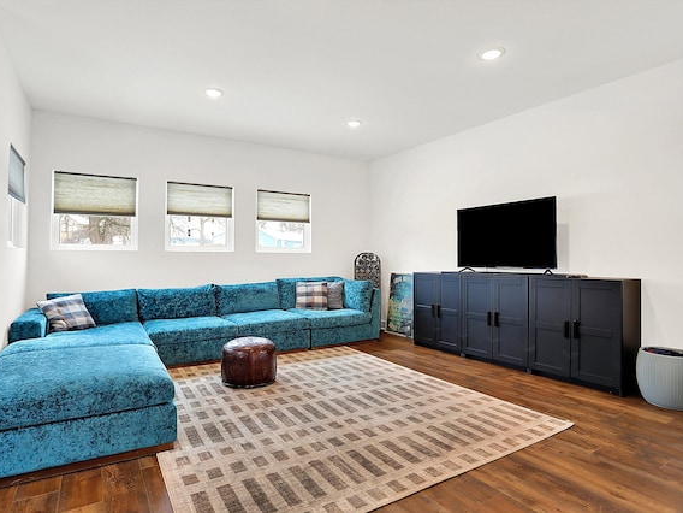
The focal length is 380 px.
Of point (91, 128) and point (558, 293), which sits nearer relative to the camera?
point (558, 293)

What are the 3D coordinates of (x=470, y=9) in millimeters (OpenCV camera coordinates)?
(857, -1645, 2577)

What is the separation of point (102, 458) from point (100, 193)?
3.47 m

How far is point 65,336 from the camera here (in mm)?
3369

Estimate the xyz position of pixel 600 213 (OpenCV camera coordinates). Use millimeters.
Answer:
(2505, -414, 3788)

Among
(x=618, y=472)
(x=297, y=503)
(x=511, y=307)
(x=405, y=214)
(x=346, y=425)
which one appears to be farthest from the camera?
(x=405, y=214)

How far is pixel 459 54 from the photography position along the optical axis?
317 cm

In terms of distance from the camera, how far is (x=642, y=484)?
2011 millimetres

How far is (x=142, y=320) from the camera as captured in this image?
14.5ft

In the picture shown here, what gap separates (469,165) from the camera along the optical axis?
16.5 feet

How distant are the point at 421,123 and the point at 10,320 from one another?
4752mm

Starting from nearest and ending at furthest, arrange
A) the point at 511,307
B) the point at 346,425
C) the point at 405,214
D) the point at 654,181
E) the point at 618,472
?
the point at 618,472 < the point at 346,425 < the point at 654,181 < the point at 511,307 < the point at 405,214

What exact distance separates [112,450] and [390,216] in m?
4.96

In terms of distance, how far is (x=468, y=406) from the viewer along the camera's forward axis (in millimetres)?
3025

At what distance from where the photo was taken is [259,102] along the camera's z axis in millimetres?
4104

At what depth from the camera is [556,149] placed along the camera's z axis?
13.6 feet

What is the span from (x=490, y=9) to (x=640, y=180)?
2.17 m

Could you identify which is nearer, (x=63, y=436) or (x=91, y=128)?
(x=63, y=436)

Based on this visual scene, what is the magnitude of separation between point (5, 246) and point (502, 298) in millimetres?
4696

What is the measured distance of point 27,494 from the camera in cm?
184

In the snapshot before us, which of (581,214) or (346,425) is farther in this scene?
(581,214)

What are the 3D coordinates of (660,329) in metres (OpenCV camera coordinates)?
(2.76, 0.63, 3.41)

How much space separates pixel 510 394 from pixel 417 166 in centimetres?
352
